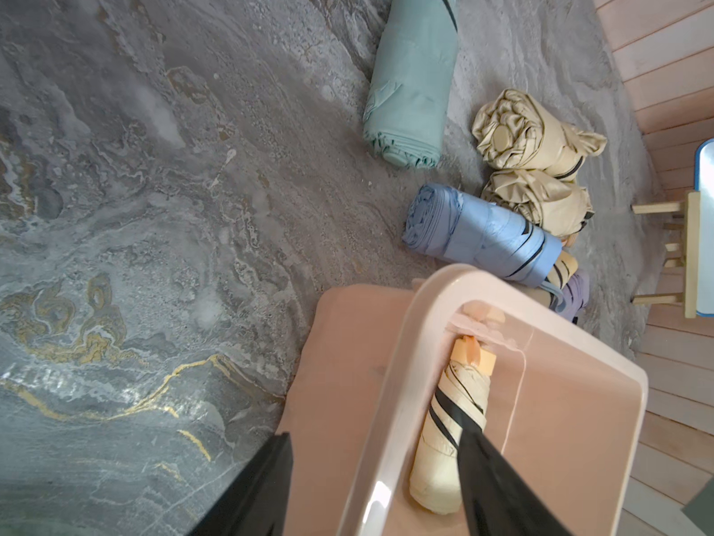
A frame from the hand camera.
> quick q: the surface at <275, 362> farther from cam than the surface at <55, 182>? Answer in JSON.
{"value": true}
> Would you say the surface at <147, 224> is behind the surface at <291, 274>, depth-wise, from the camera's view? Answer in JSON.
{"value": false}
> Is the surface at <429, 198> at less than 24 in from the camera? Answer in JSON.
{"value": true}
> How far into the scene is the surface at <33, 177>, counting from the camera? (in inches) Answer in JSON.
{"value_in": 6.3}
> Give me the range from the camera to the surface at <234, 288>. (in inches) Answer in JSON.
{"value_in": 8.3}
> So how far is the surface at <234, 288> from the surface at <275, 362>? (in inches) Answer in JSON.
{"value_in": 2.4}
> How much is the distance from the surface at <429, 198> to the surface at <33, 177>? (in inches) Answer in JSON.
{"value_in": 9.4}
